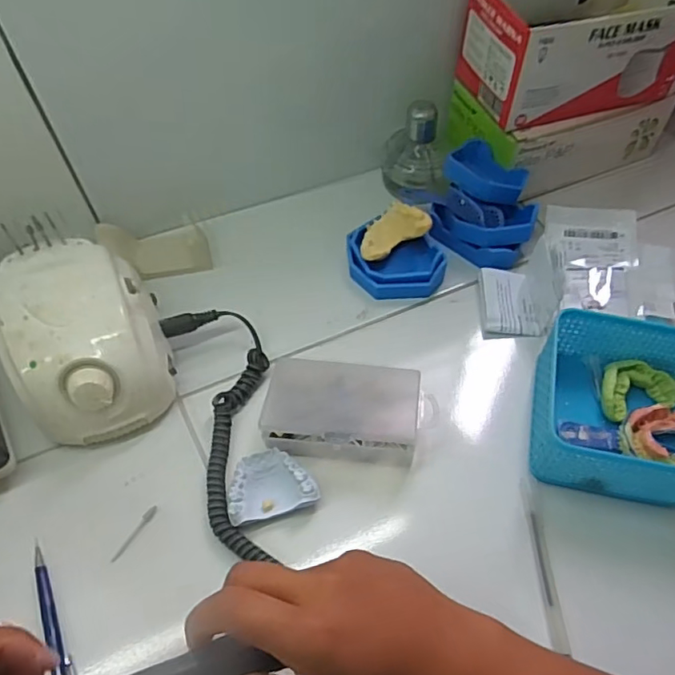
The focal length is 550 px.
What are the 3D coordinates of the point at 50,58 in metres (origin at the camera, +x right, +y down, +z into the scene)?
(-0.254, -0.242, 0.584)

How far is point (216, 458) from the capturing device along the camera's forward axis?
420 millimetres

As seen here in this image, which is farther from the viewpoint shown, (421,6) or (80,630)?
(421,6)

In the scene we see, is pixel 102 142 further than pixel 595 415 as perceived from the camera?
Yes

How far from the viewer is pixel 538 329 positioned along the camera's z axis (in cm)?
49.1

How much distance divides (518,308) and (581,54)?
21.9 cm

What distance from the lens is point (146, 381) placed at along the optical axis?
0.430 m

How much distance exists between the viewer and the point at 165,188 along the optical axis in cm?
67.6

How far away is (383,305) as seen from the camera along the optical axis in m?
0.522

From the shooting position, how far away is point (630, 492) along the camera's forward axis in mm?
384

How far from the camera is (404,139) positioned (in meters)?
0.593

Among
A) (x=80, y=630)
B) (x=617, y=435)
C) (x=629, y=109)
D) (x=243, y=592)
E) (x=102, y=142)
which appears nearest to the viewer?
(x=243, y=592)

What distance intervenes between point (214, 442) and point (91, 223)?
0.244 m

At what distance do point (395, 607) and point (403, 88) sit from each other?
537mm

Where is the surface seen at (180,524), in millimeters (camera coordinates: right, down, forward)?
(-112, 137, 394)

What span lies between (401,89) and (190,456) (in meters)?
0.437

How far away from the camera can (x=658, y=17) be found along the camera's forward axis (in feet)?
1.650

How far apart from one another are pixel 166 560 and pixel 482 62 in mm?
504

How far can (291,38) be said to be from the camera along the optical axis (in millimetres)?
626

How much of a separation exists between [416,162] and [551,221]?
15.2 cm

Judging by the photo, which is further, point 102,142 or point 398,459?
point 102,142

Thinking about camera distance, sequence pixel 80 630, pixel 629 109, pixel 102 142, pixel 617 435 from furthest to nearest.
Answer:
pixel 102 142
pixel 629 109
pixel 617 435
pixel 80 630

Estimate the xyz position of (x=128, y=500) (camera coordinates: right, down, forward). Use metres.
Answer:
(-0.153, 0.124, 0.412)
